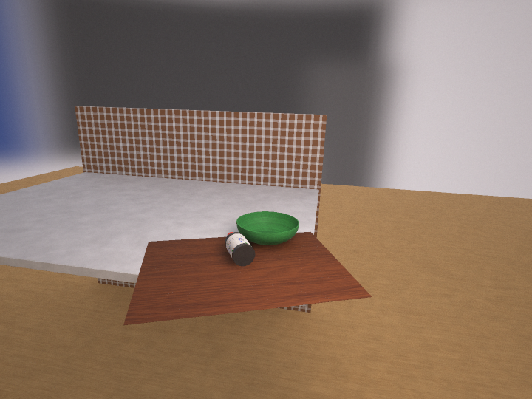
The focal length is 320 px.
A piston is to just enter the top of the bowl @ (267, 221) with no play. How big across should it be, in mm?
204
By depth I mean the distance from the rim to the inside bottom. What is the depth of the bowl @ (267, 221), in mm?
59
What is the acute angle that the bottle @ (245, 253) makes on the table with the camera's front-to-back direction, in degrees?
21
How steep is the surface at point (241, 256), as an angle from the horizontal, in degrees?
90
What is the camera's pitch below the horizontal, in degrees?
16
